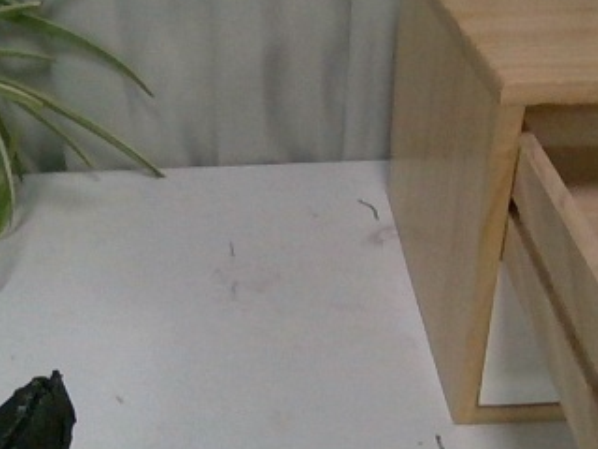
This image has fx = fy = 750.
Input: In this picture, how far from the camera is the surface at (533,96)? I need it in m.
Output: 0.321 m
Input: In this picture, how far from the camera is the surface at (570,77)? I need it in m.
Output: 0.321 m
Input: In this picture, how far from the camera is the surface at (174,88)? I need it in m.
Output: 0.652 m
Input: In this picture, how far from the camera is the surface at (563,64)? I need it in m.
Output: 0.336 m
Input: In this picture, how far from the camera is the surface at (441,4)? I need it in m.
Output: 0.423 m
